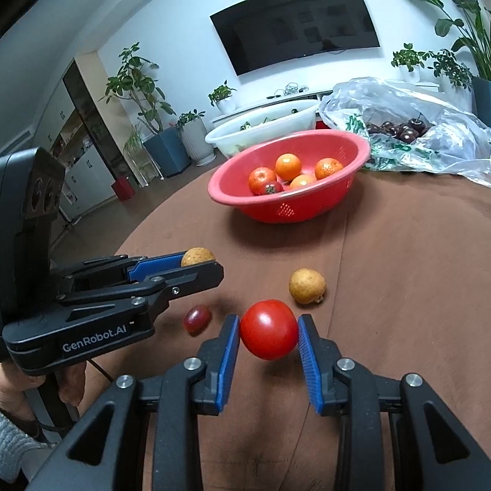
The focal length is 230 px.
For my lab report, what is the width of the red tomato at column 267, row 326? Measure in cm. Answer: 3.0 centimeters
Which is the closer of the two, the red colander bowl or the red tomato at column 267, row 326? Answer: the red tomato
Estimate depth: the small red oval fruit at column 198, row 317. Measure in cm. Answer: 18.5 centimeters
